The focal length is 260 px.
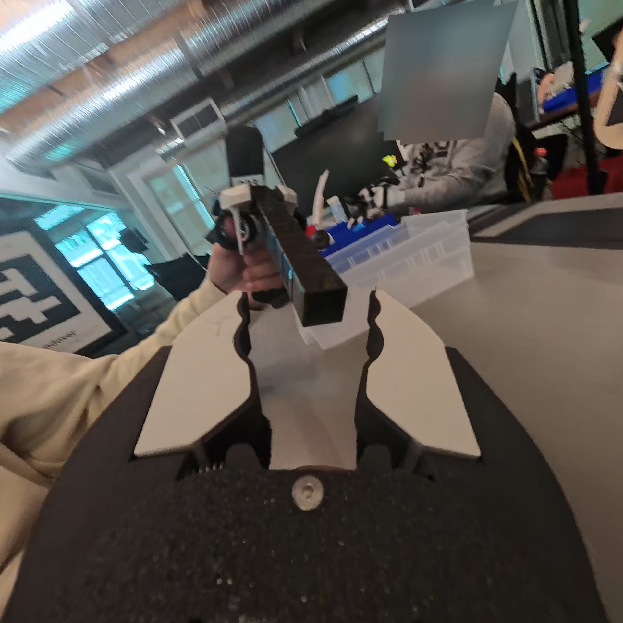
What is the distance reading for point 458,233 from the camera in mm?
378

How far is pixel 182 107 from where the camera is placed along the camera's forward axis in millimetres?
3833

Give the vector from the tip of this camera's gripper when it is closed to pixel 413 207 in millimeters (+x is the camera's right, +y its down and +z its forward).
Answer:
(431, -428, 955)

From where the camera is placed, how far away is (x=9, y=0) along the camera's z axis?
1774mm

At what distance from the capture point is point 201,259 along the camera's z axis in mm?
2356

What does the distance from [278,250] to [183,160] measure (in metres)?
5.719

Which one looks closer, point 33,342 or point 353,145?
point 33,342

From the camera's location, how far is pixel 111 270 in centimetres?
438.5

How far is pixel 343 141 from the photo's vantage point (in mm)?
3496

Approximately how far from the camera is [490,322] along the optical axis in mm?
298

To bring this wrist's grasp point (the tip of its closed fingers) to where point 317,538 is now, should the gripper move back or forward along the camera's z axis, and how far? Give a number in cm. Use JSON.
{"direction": "back", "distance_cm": 10.0}

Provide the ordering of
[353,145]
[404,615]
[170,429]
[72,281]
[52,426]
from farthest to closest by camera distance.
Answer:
[353,145] > [72,281] > [52,426] > [170,429] > [404,615]

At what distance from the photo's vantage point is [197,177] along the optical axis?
4.793 m

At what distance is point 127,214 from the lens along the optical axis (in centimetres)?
450.3

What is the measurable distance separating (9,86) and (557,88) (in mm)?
4617

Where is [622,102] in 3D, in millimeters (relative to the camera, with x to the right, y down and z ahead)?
(280, -188, 235)

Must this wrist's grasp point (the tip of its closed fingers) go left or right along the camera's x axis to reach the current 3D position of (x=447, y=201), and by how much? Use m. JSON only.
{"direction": "right", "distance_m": 0.566}

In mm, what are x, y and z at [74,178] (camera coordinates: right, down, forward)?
(-3158, -1775, 3482)

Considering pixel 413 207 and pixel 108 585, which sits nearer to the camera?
pixel 108 585

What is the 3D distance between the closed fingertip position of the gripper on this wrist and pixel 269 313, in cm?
71.0

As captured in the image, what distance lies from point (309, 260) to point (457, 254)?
345 millimetres

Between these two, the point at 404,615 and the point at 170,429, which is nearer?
the point at 404,615

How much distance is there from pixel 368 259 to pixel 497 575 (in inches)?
22.37

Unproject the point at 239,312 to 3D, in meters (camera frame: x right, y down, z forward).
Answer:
(-0.029, 0.000, 0.105)

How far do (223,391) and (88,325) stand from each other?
727 millimetres

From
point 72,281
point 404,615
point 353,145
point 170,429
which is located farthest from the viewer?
point 353,145

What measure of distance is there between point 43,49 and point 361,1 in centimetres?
397.7
